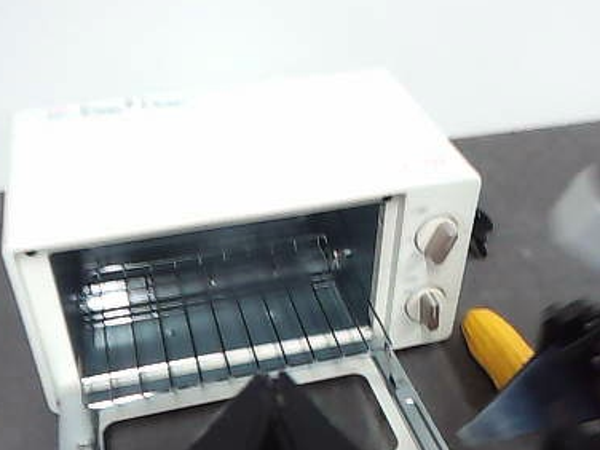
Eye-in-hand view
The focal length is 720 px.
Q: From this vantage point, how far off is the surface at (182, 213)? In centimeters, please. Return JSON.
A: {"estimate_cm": 52.2}
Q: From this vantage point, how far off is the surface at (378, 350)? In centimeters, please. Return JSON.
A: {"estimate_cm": 63.9}
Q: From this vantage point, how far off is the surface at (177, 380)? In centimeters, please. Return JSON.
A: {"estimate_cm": 60.2}
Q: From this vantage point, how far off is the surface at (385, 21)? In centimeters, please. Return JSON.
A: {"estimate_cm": 90.9}
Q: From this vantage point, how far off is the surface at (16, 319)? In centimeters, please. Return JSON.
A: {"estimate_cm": 71.6}
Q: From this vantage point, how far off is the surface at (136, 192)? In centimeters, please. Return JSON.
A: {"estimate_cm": 54.3}
